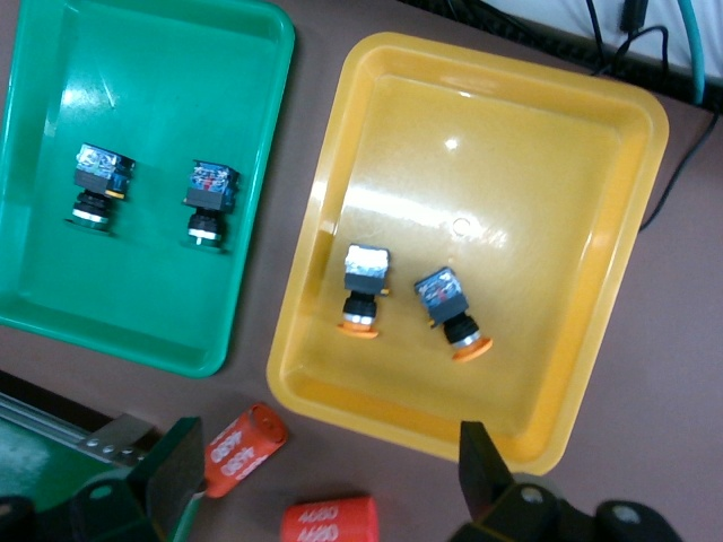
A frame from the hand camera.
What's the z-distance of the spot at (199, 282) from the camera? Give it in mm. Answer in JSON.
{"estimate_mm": 415}

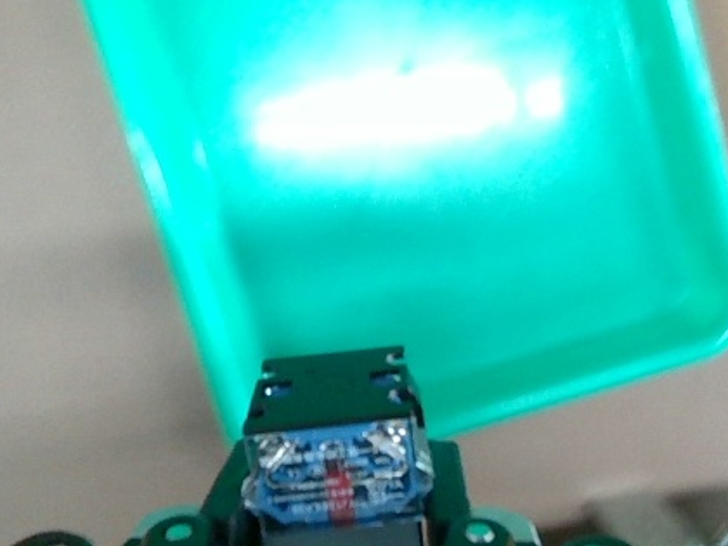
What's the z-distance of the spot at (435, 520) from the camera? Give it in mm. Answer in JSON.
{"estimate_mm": 127}

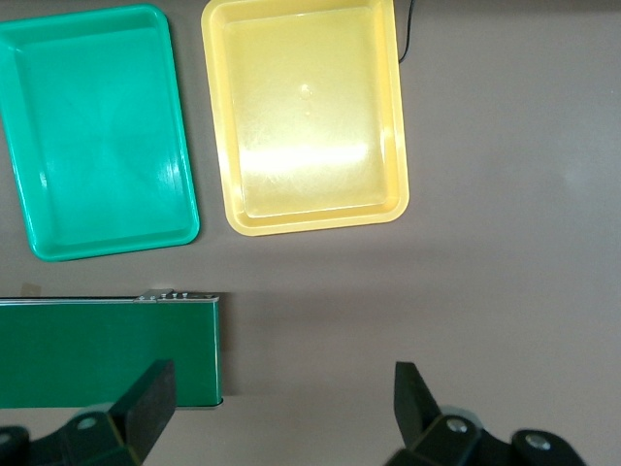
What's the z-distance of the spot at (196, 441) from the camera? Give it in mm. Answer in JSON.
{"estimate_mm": 602}

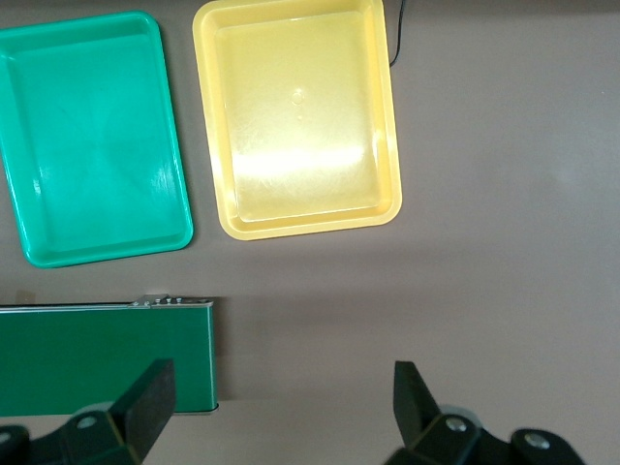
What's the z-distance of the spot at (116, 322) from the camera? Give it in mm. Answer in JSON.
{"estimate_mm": 508}

